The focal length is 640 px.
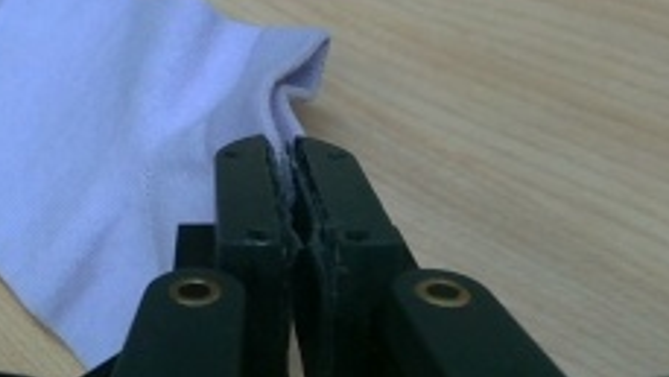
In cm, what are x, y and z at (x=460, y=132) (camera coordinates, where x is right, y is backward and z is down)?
(3.0, -16.3, -1.4)

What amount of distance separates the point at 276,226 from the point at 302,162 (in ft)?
0.078

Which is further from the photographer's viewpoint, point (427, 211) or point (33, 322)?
point (427, 211)

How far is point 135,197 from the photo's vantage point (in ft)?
0.463

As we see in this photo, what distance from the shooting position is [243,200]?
88mm

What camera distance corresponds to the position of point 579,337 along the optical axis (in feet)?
0.469

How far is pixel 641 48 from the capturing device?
0.175m

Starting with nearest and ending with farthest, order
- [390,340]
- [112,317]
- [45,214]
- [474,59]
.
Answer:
[390,340]
[112,317]
[45,214]
[474,59]

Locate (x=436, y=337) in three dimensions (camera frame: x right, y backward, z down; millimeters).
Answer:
(10, -67, 15)

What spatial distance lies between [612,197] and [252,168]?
0.095 meters

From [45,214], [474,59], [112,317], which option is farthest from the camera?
[474,59]

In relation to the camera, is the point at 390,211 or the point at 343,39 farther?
the point at 343,39

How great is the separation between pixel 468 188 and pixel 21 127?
0.116m

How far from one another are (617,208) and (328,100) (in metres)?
0.071

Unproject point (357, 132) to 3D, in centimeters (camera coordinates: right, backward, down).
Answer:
(0.5, -16.3, -1.4)

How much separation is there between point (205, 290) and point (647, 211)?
4.64 inches

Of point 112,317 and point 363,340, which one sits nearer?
point 363,340

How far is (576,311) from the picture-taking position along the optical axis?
0.477 ft

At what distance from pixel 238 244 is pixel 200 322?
15mm

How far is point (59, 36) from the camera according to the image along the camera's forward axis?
0.172 m

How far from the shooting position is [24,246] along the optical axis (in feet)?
0.465

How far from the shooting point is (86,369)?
0.406ft

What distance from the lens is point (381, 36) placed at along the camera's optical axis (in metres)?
0.176
